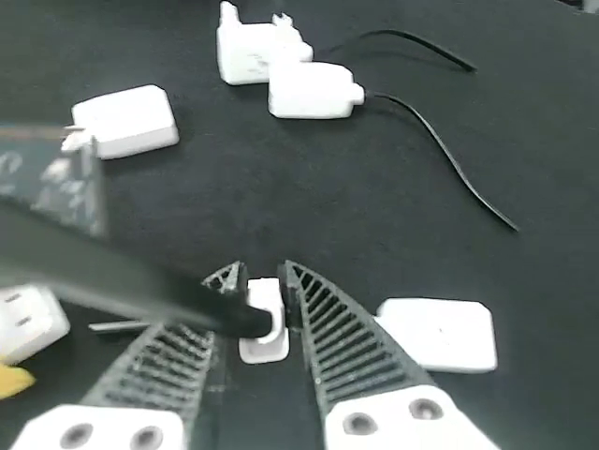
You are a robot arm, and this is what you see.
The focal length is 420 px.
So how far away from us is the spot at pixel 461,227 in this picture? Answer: approximately 24.0cm
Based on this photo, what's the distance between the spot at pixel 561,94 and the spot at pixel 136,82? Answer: approximately 28.2cm
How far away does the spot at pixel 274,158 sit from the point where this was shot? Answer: approximately 25.1cm
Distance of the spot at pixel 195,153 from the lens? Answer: approximately 24.8cm
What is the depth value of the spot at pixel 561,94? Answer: approximately 29.2cm
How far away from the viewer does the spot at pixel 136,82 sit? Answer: approximately 26.7cm
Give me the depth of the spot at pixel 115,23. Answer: approximately 28.8cm
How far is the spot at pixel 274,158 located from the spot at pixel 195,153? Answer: approximately 4.6cm
